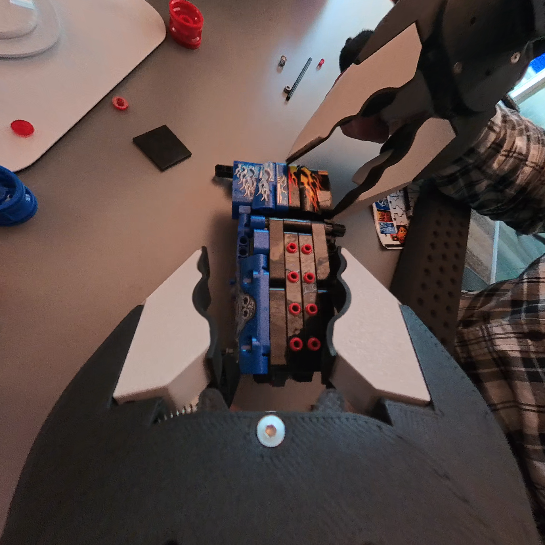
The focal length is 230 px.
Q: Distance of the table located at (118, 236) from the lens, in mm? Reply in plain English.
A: From the lens, the table located at (118, 236) is about 166 mm away.
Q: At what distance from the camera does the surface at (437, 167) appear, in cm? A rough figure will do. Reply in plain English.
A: The distance from the camera to the surface at (437, 167) is 16 cm.
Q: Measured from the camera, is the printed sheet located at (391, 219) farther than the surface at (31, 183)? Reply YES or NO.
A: YES.
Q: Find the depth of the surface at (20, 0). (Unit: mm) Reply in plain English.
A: The surface at (20, 0) has a depth from the camera of 164 mm.
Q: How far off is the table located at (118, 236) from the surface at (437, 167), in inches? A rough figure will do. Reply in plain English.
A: The estimated distance from the table located at (118, 236) to the surface at (437, 167) is 9 in.
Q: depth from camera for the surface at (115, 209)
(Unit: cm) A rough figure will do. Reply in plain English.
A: The range from the camera to the surface at (115, 209) is 17 cm.
